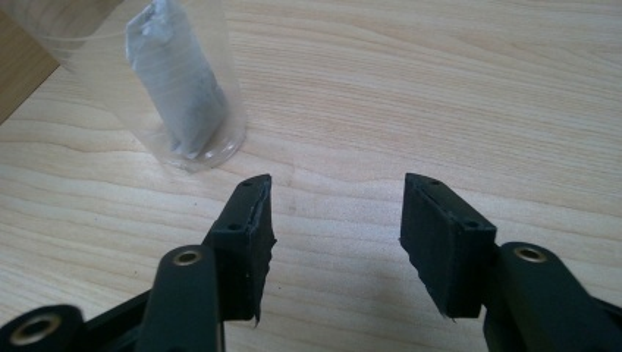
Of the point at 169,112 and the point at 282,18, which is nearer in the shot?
the point at 169,112

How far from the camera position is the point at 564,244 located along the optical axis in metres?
0.121

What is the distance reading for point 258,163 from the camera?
148 mm

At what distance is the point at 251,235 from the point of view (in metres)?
0.072

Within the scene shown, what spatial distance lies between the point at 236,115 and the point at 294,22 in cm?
8.7

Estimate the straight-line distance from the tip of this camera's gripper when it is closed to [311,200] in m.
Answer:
0.026

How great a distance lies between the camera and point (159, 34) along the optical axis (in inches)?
4.37

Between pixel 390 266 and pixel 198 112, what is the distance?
0.327 feet

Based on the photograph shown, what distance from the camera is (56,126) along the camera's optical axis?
0.168m

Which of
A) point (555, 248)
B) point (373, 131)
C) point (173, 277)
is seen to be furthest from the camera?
point (373, 131)

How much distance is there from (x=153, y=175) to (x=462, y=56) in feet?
0.577

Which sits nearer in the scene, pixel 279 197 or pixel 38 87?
pixel 279 197

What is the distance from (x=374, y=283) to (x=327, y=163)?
0.184 ft

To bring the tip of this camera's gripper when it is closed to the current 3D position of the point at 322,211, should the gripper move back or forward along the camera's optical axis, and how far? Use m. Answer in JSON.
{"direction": "forward", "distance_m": 0.021}

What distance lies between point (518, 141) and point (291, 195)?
108mm

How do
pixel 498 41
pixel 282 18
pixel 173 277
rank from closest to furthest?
pixel 173 277, pixel 498 41, pixel 282 18

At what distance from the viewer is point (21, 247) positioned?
0.133 m

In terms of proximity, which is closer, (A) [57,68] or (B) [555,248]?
(B) [555,248]

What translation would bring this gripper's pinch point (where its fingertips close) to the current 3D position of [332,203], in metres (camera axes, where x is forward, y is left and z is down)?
(0.023, 0.000, 0.005)

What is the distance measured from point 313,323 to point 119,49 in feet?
0.378

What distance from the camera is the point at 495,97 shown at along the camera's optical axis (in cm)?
16.2

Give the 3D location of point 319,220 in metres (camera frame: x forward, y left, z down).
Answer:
(0.131, -0.004, 0.018)

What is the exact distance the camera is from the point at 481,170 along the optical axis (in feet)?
0.459

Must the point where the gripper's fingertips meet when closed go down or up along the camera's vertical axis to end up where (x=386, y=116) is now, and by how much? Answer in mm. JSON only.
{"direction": "up", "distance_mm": 36}

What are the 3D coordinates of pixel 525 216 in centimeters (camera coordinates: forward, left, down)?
(12.8, -8.7, 1.6)

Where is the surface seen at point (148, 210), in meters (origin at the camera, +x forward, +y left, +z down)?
(0.138, 0.070, 0.015)

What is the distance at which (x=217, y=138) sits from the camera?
15.1cm
